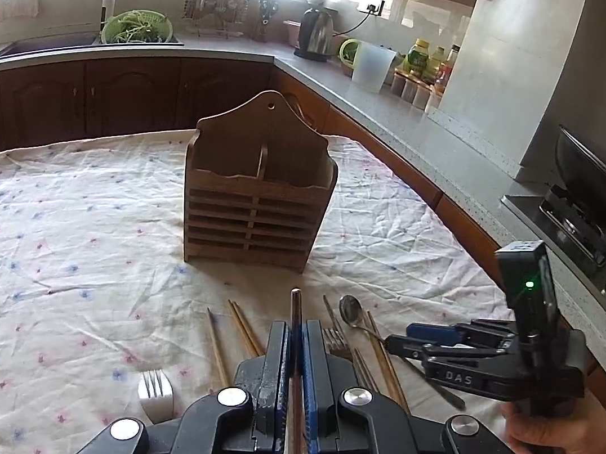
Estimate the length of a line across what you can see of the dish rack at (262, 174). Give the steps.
True size ~ 19.1 cm
Edges: (252, 262), (269, 91)
Size in pixels = sqrt((269 - 252)**2 + (262 - 91)**2) = 172 px
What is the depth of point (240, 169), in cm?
37.8
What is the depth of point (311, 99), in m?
1.041
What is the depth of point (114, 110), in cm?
110.6
